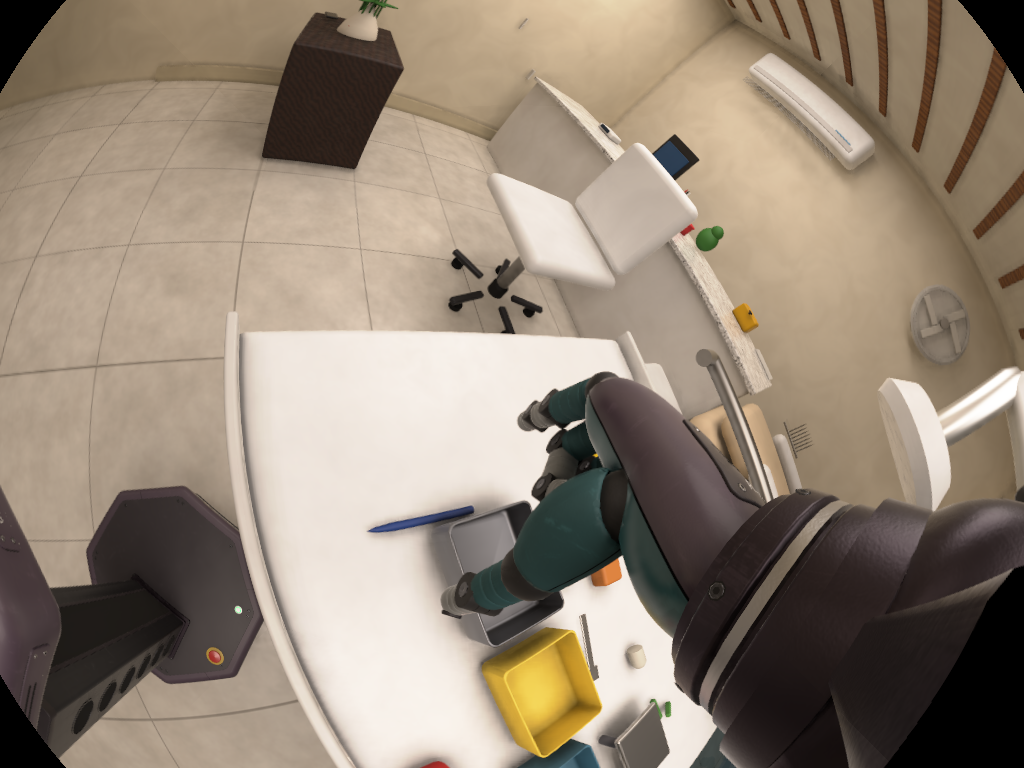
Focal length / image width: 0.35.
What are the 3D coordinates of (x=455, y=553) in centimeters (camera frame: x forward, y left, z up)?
(31.3, 5.5, -16.4)

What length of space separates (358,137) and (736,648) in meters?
2.321

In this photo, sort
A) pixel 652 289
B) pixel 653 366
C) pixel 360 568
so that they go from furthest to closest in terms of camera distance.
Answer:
1. pixel 652 289
2. pixel 653 366
3. pixel 360 568

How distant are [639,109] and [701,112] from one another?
0.787m

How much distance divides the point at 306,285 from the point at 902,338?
12.564ft

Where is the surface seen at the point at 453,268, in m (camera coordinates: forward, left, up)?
(1.904, 0.328, 0.648)

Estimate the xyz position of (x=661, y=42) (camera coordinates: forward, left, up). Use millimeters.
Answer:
(2192, -1533, 3502)

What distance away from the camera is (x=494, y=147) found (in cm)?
287.6

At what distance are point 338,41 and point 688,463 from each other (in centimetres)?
227.5

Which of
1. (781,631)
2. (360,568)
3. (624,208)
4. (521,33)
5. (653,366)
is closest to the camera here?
(781,631)

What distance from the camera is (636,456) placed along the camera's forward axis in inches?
3.65

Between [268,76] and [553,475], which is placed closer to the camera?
[553,475]

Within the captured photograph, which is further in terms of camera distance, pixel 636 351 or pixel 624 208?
pixel 624 208

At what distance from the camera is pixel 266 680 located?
0.626 metres

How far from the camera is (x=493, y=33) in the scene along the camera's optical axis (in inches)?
77.49

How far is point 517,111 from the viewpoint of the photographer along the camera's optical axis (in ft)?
8.528

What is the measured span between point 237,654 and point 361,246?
1.735m

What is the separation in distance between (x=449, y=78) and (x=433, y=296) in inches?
93.54

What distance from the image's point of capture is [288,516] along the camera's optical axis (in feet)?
0.921

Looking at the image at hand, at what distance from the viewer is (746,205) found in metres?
2.381

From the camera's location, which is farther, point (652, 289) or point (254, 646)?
point (652, 289)

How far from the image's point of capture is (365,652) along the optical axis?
10.17 inches

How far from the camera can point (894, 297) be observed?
1495 mm
